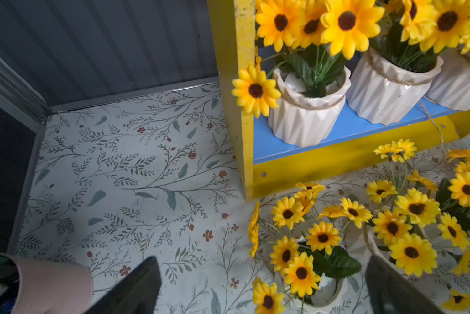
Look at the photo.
the floor pot @ (326,297) relative to gripper: 80 mm right, 185 mm down and 92 mm forward
